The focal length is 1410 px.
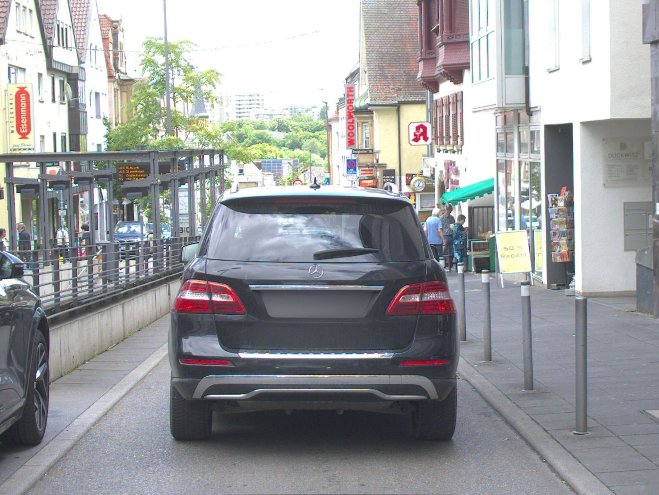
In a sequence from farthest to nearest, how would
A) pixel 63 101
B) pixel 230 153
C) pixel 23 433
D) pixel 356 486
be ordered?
1. pixel 63 101
2. pixel 230 153
3. pixel 23 433
4. pixel 356 486

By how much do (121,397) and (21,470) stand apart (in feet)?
11.1

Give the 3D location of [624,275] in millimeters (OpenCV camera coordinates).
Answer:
(4909, 469, 23503)

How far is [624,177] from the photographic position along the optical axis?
76.8 ft

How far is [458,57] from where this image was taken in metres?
39.5

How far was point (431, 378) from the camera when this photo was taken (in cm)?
864

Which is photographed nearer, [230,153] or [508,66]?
[508,66]

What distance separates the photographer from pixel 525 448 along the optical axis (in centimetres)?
950

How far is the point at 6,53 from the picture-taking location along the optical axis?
5542cm

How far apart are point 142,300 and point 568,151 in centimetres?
1121

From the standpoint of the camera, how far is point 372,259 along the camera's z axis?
28.5ft

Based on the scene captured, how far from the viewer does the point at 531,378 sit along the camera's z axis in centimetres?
1320

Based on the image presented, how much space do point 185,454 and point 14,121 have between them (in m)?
48.6

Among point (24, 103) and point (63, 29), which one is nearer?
point (24, 103)

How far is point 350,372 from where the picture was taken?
8570 mm

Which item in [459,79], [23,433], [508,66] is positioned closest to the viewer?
[23,433]

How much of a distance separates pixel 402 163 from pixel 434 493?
6746 centimetres

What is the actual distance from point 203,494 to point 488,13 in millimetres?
25210

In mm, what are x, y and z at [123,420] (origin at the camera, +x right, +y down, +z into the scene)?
(-1563, 1297, 10697)

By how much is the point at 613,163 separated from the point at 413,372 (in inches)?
624

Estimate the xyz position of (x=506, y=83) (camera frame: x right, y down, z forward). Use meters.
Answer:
(3.57, -3.27, 28.47)

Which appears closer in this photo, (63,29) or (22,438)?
(22,438)

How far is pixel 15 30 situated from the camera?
55706 mm
